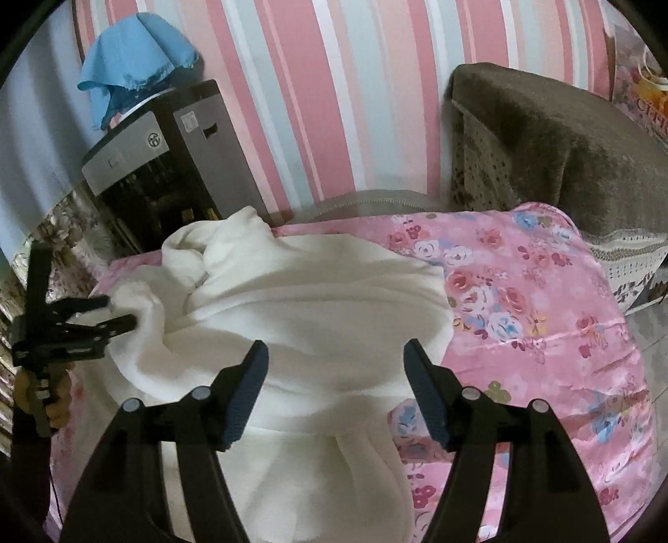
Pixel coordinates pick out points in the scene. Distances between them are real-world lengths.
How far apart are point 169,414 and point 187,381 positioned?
15.1cm

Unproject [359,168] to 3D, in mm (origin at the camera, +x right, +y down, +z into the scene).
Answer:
(81, -333, 756)

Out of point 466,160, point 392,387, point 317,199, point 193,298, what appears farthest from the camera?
point 317,199

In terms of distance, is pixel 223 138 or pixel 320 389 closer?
pixel 320 389

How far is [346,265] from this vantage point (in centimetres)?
28.8

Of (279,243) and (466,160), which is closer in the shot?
(279,243)

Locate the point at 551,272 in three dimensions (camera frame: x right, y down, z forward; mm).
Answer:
(261, -3, 226)

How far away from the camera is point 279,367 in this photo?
0.614 feet

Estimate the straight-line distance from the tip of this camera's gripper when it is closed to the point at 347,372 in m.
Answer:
0.07

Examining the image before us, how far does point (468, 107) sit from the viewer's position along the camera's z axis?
43.2 cm

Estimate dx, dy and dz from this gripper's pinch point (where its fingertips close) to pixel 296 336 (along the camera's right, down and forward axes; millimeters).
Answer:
(-31, 14, 74)

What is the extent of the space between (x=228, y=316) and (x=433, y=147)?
0.73 metres

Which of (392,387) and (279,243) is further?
(279,243)

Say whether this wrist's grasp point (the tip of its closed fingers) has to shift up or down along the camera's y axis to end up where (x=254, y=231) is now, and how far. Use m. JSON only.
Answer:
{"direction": "up", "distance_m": 0.097}

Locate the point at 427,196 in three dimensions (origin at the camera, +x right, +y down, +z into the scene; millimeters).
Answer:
(301, -251, 761)

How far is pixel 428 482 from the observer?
13.4 centimetres

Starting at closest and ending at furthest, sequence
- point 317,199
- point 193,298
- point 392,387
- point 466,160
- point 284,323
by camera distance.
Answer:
point 392,387, point 284,323, point 193,298, point 466,160, point 317,199

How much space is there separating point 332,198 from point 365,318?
0.69 metres

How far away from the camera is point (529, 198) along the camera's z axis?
1.046ft

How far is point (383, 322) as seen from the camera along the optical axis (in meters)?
0.21

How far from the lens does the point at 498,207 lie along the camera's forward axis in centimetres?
46.8

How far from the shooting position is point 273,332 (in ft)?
0.68

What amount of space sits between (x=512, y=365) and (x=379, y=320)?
13.2 centimetres

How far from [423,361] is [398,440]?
0.12m

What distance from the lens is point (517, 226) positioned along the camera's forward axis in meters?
0.29

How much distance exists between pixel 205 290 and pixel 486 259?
34.5 cm

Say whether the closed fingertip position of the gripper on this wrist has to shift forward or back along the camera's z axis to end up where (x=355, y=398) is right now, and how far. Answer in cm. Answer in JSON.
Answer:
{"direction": "forward", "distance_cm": 4.5}
